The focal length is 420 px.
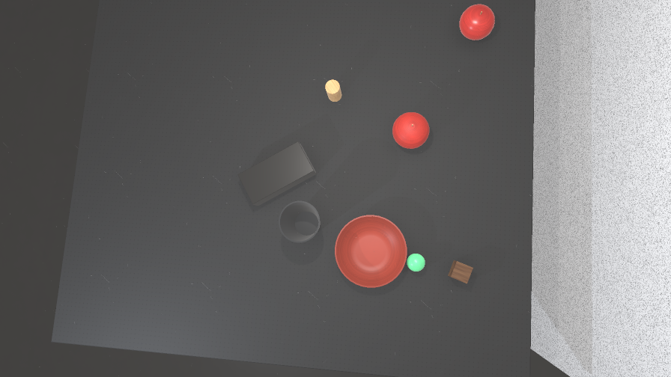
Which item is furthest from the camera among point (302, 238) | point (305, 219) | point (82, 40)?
point (82, 40)

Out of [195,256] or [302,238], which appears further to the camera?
[195,256]

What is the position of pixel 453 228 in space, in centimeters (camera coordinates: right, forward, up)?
(26.9, 95.7, -9.1)

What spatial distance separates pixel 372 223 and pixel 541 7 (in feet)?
3.329

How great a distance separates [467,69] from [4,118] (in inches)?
89.97

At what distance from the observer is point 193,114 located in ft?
3.456

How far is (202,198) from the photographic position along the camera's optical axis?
102.4 cm

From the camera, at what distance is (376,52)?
1026 millimetres

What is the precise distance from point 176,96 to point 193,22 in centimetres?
20.0

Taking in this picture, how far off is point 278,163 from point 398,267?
358 mm

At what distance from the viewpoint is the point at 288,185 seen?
971 millimetres

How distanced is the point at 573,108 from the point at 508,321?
1.985 ft

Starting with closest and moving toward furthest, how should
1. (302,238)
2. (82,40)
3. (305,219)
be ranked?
(302,238), (305,219), (82,40)

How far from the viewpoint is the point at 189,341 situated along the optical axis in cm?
98.5

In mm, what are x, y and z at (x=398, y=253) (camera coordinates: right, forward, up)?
(141, 946, -148)

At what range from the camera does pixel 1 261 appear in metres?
2.033

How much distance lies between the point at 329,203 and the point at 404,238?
0.192 meters

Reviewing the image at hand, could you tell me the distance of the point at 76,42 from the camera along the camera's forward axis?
2.138 meters

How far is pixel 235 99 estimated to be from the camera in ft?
3.436

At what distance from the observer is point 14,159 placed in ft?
6.864

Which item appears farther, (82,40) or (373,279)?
(82,40)

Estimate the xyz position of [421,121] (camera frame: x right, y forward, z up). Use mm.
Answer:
(188, 922, 147)
